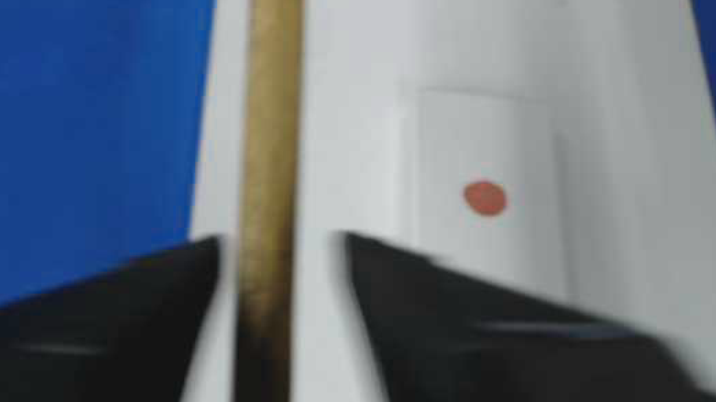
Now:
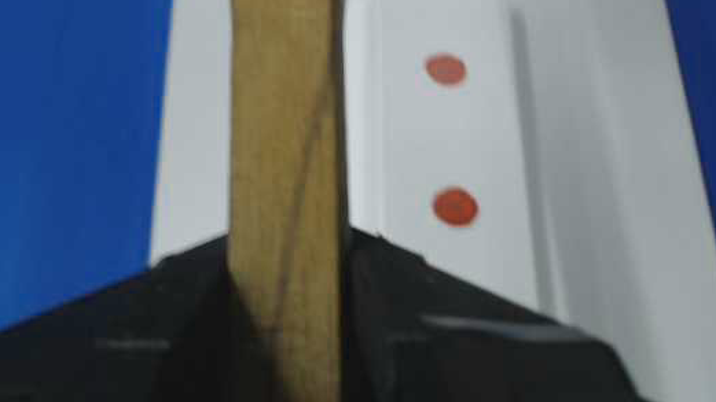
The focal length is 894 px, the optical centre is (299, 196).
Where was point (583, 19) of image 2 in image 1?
[625, 117]
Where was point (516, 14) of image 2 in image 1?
[555, 112]
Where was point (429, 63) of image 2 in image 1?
[466, 176]
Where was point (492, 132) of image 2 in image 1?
[532, 250]
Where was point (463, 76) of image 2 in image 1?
[502, 189]
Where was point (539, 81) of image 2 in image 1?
[580, 185]
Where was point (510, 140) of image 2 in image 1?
[551, 259]
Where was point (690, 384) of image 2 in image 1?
out of view
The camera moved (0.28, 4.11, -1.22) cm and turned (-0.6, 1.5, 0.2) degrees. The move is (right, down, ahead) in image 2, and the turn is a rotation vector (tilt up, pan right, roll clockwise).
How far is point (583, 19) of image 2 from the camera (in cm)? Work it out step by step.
Same point in image 1: (625, 117)
Lens distortion: small
Without the rotation = (625, 117) rotated by (0.6, -1.5, -0.2) degrees = (599, 107)
Disparity in y = 107 - 19 = 88 px
Pixels from centre = 107 - 196 = -89 px
Depth = (focal length × move down - pixels from centre × move ahead) / disparity = (894 × 4.11 - (-89) × (-1.22)) / 88 = (3674.34 - 108.58) / 88 = 3565.76 / 88 = 40.5 cm
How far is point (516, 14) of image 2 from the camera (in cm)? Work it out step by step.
Same point in image 1: (555, 112)
Lens distortion: small
Without the rotation = (555, 112) rotated by (0.6, -1.5, -0.2) degrees = (530, 102)
Disparity in y = 102 - 14 = 88 px
Pixels from centre = 102 - 196 = -94 px
Depth = (focal length × move down - pixels from centre × move ahead) / disparity = (894 × 4.11 - (-94) × (-1.22)) / 88 = (3674.34 - 114.68) / 88 = 3559.66 / 88 = 40.5 cm
